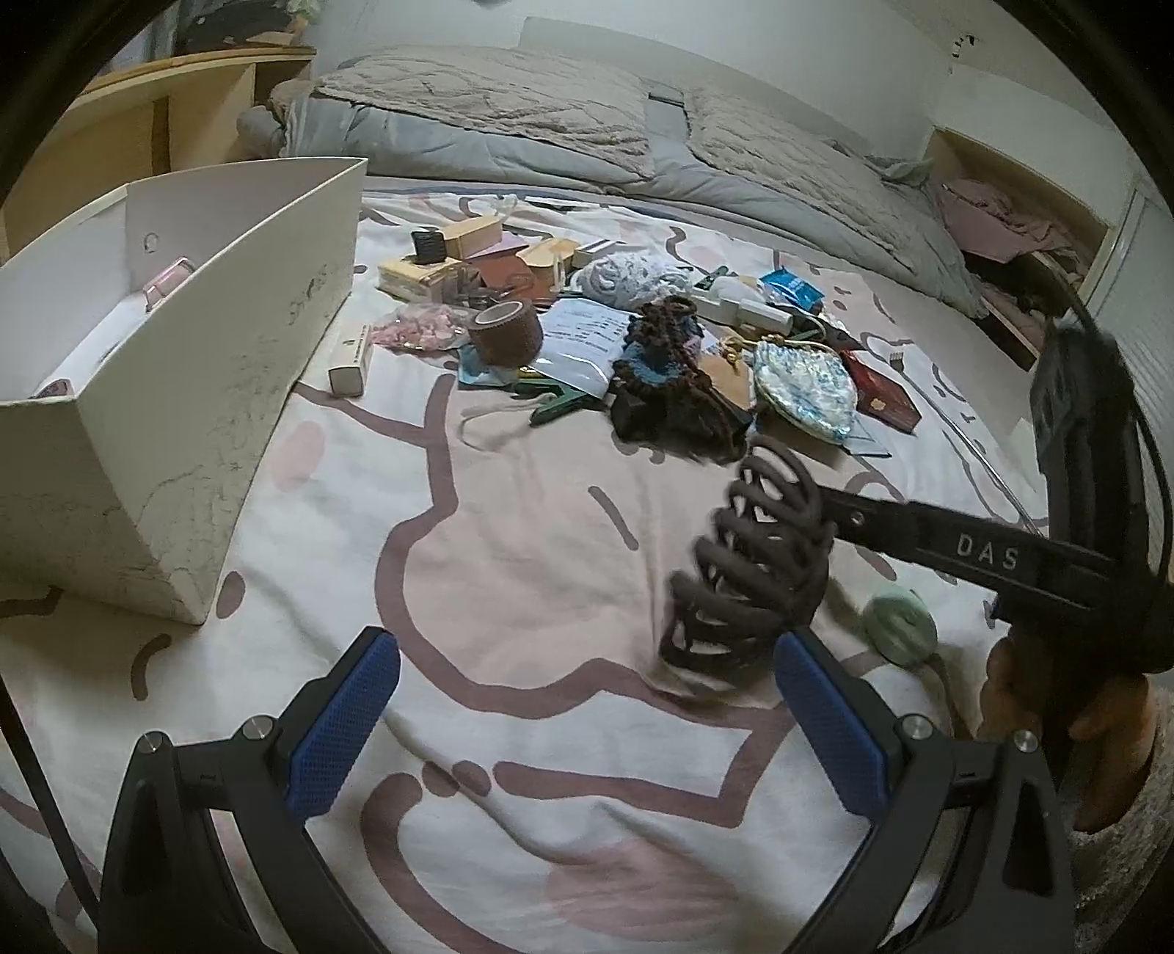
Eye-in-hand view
**Question:** Width across the brown tape roll @ x=507, y=335, please. In centimetres, please.
**Answer:** 4.3 centimetres

**Question:** What's the range from the camera to the brown tape roll @ x=507, y=335 in centimetres?
**Answer:** 25.4 centimetres

**Question:** I'm trying to tell which is farther from the camera, the grey duvet @ x=661, y=147 or the floral pouch @ x=804, y=390.
**Answer:** the grey duvet

**Question:** What is the depth value of the red box @ x=885, y=390 in centimetres?
**Answer:** 34.8 centimetres

